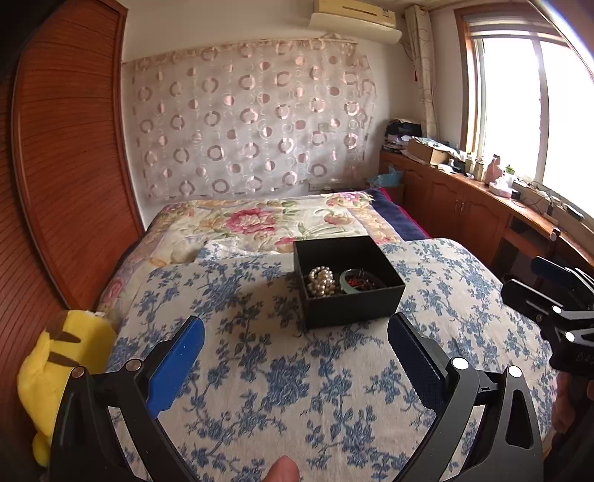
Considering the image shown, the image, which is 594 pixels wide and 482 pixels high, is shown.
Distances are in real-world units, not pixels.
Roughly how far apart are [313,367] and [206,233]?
3.282 feet

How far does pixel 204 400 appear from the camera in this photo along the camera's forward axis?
193mm

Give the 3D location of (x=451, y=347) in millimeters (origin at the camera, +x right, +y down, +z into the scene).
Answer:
(206, 127, 234)

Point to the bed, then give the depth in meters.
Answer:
[316, 389], 0.211 meters

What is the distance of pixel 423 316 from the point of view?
0.936 feet

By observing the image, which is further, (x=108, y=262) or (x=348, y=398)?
(x=108, y=262)

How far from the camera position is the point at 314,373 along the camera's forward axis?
0.745 ft

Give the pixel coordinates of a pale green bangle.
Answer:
(347,286)

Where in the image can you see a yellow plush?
(63, 371)

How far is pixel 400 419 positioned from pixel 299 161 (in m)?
2.118

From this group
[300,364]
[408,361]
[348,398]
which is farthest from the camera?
[300,364]

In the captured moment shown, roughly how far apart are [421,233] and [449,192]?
60.7cm

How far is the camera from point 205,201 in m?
1.360

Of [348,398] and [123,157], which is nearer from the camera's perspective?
[348,398]

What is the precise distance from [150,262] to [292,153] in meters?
1.632

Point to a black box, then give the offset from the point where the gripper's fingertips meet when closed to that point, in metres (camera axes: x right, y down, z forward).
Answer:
(349, 308), offset (0.064, 0.033, 0.135)

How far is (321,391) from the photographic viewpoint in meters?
0.209

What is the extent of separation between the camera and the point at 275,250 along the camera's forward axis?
0.927 metres

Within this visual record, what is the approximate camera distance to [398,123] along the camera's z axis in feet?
5.828

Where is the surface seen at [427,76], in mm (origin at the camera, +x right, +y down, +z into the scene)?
(1205, -1617, 1361)

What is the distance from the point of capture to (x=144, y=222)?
1969 millimetres
